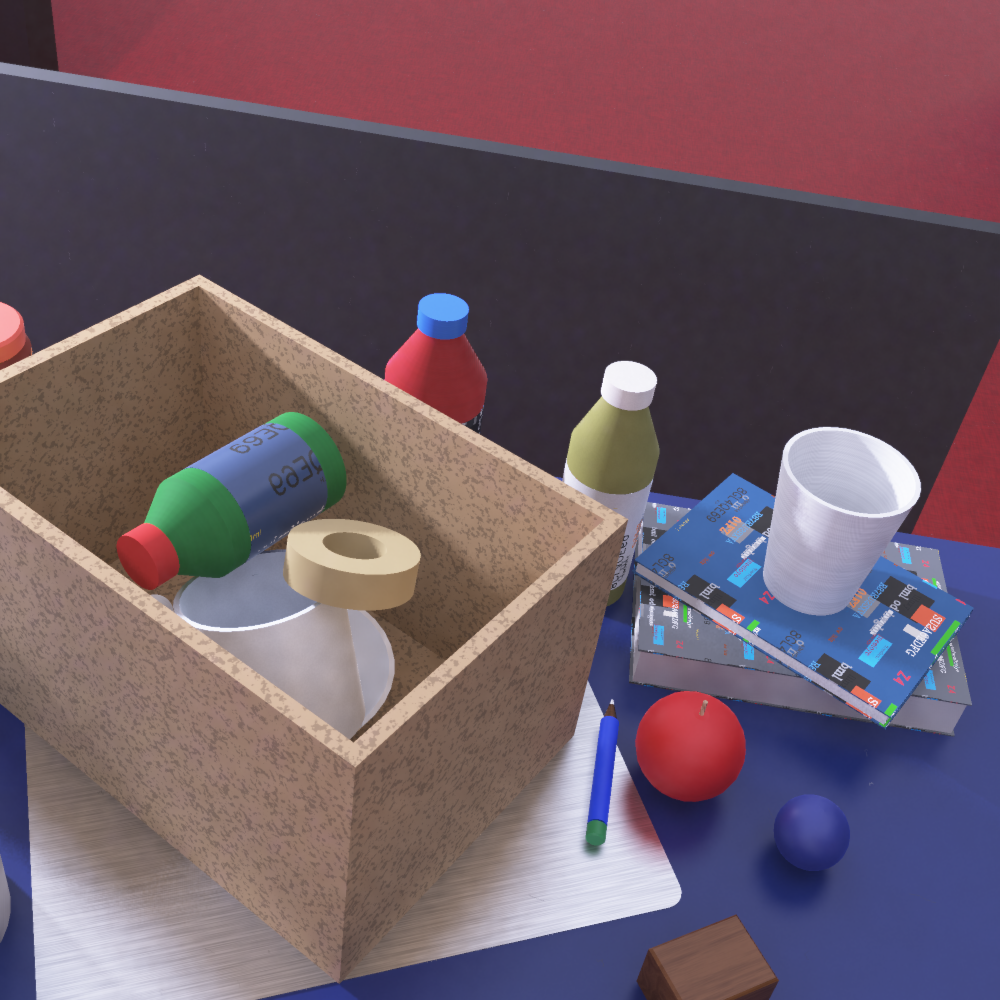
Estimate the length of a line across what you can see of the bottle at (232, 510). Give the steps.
True size: about 5.5 cm
Edge pixels: (200, 460), (259, 553)
Size in pixels = sqrt((259 - 200)^2 + (553 - 460)^2) = 110 px
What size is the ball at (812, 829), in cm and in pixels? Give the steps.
True size: about 3.9 cm
Edge pixels: (812, 794), (812, 870)
Size in pixels = 870 - 794 = 76 px
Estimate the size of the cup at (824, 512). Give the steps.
True size: about 11.2 cm
Edge pixels: (771, 593), (874, 437)
Size in pixels = sqrt((874 - 771)^2 + (593 - 437)^2) = 187 px
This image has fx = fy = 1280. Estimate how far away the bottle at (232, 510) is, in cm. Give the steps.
Distance = focal length * true size / size in pixels = 1280 * 5.5 / 110 = 64.0 cm
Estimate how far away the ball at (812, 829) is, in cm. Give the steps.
Distance = focal length * true size / size in pixels = 1280 * 3.9 / 76 = 65.7 cm
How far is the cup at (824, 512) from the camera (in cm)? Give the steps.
Distance = focal length * true size / size in pixels = 1280 * 11.2 / 187 = 76.7 cm
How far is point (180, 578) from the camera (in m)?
0.79
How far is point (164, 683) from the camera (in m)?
0.57
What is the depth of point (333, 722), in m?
0.64
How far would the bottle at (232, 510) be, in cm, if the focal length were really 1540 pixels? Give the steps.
Distance = focal length * true size / size in pixels = 1540 * 5.5 / 110 = 77.0 cm
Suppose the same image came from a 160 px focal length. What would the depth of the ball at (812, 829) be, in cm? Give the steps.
Distance = focal length * true size / size in pixels = 160 * 3.9 / 76 = 8.2 cm
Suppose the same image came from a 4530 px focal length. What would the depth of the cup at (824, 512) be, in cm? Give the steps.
Distance = focal length * true size / size in pixels = 4530 * 11.2 / 187 = 271.3 cm
